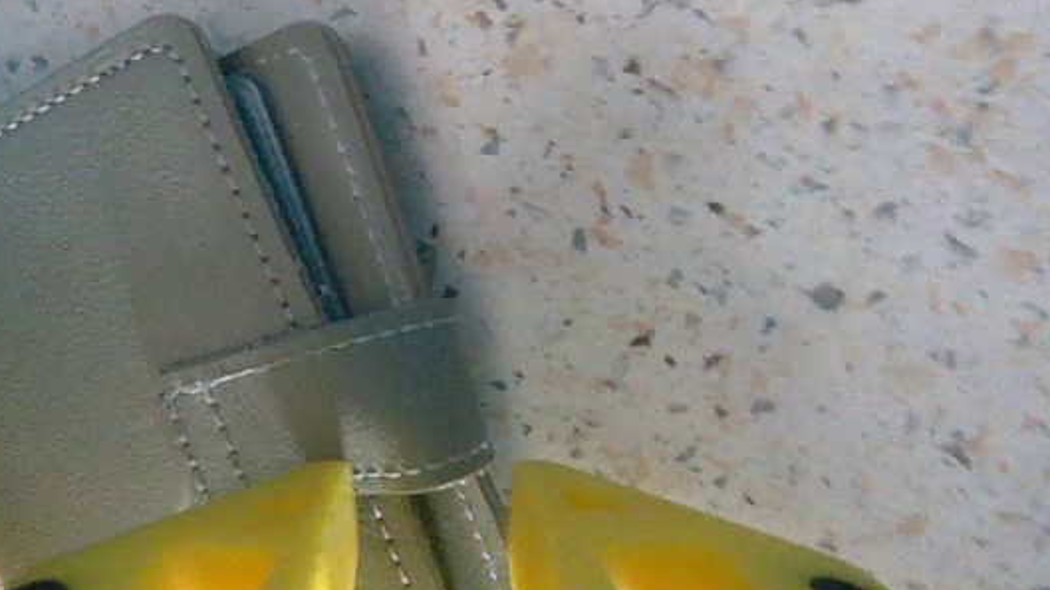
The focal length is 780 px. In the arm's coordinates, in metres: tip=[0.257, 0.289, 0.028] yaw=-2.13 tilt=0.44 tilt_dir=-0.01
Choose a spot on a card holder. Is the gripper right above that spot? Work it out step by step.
Card holder: at (60, 302)
Where the gripper would land: (434, 494)
Offset right in the image ~ -0.052 m
Offset up in the image ~ 0.022 m
Image right, in the arm's axes = (cos(yaw), sin(yaw)) = (cos(-2.13), sin(-2.13)) = (-0.531, -0.848)
Image up, in the arm's axes = (-sin(yaw), cos(yaw)) = (0.848, -0.531)
Move = offset right * image right + offset up * image up = -0.052 * (-0.531, -0.848) + 0.022 * (0.848, -0.531) = (0.046, 0.032) m
Goal = tip + move = (0.257, 0.289) + (0.046, 0.032) = (0.303, 0.321) m
Distance to move = sqrt(0.046**2 + 0.032**2) = 0.056 m
Lined up (within 0.02 m)? 0.056 >= 0.02, so no
